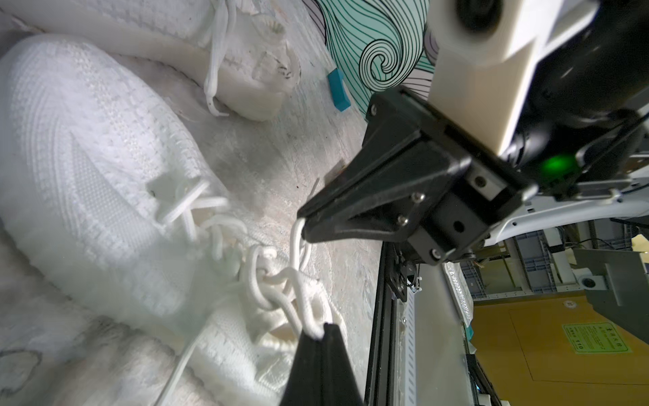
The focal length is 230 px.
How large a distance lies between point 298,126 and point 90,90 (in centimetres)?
23.2

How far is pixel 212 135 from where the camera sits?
0.659ft

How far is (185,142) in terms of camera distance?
13.6 cm

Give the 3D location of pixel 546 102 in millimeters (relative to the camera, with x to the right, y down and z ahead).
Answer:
(142, -62, 143)

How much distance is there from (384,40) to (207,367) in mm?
673

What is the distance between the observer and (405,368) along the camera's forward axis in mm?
344

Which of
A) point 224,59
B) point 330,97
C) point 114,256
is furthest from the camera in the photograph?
point 330,97

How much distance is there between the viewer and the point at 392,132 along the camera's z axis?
126 mm

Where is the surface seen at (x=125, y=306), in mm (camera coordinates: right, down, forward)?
(-90, 43, 105)

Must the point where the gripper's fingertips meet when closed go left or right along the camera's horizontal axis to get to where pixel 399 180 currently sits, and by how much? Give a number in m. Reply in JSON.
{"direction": "right", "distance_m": 0.039}

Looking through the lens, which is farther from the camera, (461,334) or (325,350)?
(461,334)

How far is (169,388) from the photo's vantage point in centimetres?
11.5

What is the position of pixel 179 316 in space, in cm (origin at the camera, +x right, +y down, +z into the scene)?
(-7.0, 5.0, 11.2)

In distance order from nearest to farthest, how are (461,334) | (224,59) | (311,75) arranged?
(224,59)
(311,75)
(461,334)

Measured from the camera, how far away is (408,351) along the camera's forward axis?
1.214 feet

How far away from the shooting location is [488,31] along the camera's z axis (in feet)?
0.25

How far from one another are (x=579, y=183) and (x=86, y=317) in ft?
1.07

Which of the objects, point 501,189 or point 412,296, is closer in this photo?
point 501,189

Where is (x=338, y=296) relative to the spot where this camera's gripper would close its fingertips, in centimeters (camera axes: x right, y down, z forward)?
(2.2, 5.0, 17.9)

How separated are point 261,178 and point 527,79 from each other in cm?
20.2

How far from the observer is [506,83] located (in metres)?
0.10

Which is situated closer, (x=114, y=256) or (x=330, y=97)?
(x=114, y=256)

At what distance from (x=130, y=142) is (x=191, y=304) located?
0.09 m

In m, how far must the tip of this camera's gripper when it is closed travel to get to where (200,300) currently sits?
0.07

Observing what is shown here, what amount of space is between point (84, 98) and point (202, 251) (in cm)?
8.9

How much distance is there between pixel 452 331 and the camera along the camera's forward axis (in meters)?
0.64

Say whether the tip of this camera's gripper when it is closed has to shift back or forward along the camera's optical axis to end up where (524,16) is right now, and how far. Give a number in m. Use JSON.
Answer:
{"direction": "back", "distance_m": 0.026}
